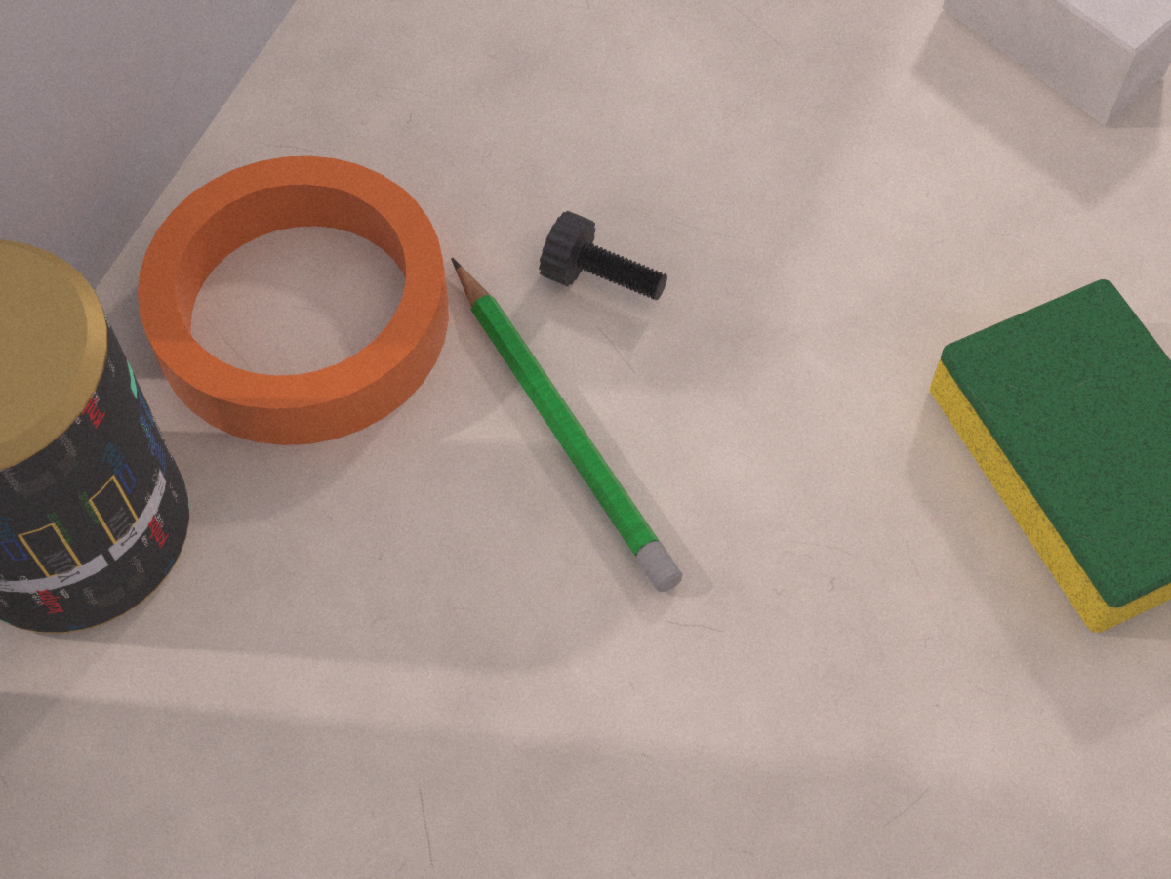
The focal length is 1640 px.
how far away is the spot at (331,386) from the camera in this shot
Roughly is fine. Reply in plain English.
520 mm.
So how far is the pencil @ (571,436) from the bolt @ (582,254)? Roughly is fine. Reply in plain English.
Approximately 67 mm.
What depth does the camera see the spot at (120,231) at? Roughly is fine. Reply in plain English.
The depth is 569 mm.
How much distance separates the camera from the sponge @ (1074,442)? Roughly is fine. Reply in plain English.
The sponge @ (1074,442) sits about 507 mm away.
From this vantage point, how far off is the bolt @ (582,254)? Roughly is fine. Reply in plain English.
It's about 555 mm away.
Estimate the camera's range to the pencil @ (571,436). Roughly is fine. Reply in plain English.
Its depth is about 529 mm.
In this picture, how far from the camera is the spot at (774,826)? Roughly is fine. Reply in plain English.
476 mm.
